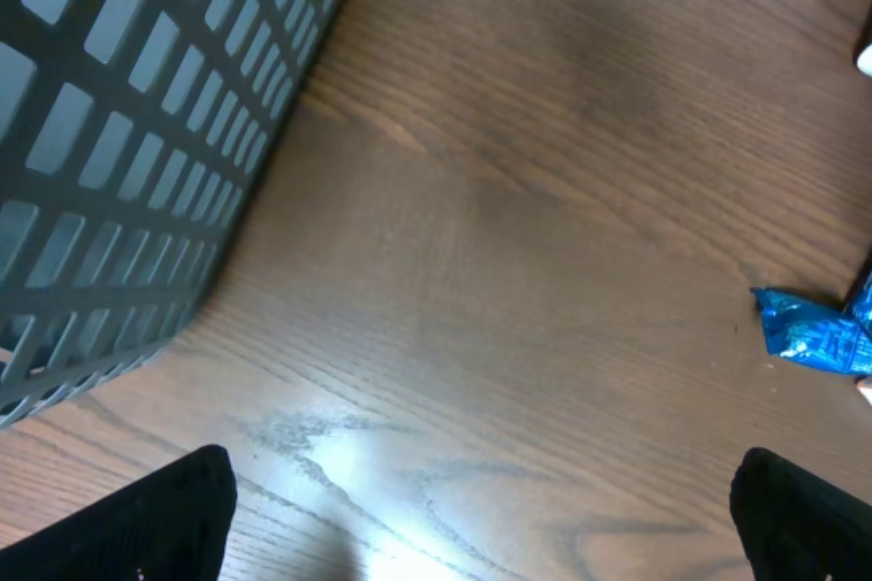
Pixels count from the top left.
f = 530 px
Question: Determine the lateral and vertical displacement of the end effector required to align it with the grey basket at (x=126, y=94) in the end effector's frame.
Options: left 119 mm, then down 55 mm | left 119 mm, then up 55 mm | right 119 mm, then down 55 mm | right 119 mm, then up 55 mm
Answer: left 119 mm, then up 55 mm

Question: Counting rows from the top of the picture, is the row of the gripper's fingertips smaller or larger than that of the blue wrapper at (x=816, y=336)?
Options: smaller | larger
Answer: larger

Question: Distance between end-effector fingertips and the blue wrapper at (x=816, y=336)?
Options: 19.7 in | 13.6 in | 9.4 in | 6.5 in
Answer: 13.6 in

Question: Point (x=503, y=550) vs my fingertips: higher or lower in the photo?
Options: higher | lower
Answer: lower

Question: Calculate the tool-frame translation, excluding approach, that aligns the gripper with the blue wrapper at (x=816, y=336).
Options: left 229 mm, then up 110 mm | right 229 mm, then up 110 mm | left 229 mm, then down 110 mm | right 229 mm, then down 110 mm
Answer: right 229 mm, then down 110 mm

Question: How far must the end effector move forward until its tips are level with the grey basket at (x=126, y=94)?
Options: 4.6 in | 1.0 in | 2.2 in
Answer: 4.6 in

